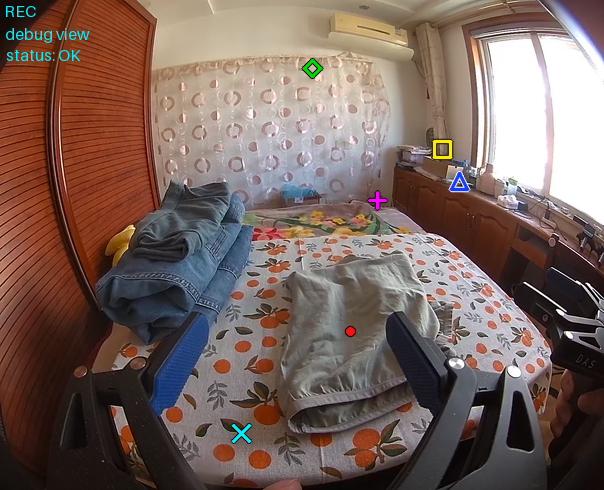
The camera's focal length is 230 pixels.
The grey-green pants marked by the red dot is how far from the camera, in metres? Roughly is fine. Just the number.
0.3
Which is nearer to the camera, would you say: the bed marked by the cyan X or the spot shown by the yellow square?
bed marked by the cyan X
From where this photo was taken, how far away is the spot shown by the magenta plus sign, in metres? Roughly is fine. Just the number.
2.2
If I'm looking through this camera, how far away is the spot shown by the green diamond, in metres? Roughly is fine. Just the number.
1.6
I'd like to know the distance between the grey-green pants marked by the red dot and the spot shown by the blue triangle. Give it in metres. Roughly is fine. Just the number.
1.8
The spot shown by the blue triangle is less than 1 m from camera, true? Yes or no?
No.
